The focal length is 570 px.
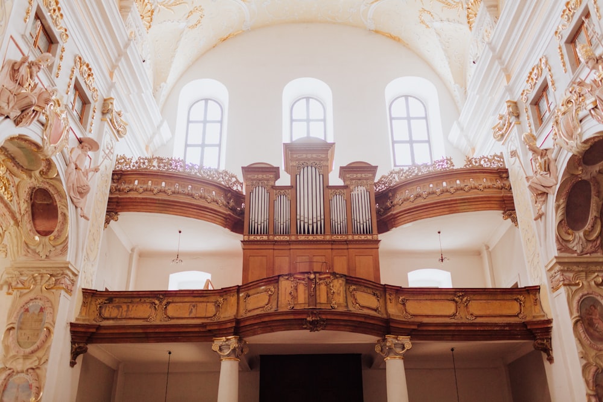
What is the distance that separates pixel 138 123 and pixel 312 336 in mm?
8145

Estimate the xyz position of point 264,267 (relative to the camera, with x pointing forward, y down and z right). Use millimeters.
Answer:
(12891, 1501, -839)

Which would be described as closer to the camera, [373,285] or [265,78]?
[373,285]

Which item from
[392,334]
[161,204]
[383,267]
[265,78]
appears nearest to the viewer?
[392,334]

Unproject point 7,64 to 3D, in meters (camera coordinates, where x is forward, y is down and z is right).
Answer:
(8.62, -2.06, -4.45)

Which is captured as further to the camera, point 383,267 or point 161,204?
point 383,267

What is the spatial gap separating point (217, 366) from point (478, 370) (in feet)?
21.4

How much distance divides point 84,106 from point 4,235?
3199 millimetres

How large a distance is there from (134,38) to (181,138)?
393 centimetres

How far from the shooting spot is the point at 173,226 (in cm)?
1405

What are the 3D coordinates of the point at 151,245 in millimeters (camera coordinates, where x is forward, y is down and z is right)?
(15258, 1195, -4030)

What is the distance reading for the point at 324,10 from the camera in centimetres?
1897

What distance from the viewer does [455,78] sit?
57.1 ft

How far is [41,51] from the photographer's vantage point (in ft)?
33.8

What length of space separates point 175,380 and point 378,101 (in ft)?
33.4

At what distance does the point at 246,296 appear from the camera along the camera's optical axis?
11.5m

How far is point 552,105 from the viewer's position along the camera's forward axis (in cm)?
1152

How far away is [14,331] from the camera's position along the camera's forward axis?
1091 cm

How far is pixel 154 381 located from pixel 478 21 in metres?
12.3

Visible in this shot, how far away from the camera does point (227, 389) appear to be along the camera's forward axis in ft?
34.8

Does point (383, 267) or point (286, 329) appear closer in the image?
point (286, 329)

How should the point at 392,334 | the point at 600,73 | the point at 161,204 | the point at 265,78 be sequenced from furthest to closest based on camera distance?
the point at 265,78 > the point at 161,204 > the point at 392,334 > the point at 600,73

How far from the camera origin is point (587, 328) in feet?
35.0
